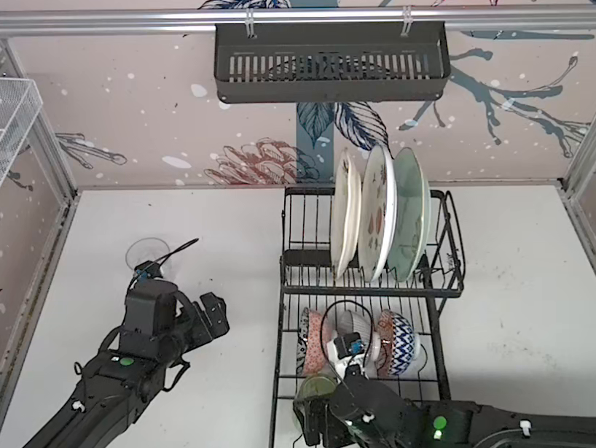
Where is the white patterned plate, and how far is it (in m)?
(380, 241), 0.692 m
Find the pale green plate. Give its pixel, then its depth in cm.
(408, 248), 69.2 cm
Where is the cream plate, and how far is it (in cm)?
(345, 226), 69.6 cm
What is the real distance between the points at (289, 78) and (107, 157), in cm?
46.2
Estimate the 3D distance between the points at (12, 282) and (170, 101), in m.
0.508
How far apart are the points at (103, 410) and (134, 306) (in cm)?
13.9
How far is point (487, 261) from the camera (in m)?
1.092
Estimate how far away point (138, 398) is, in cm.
60.8
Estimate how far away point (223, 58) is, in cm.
95.0
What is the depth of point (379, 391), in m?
0.591
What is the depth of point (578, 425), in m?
0.506
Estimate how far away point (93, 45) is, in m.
1.013
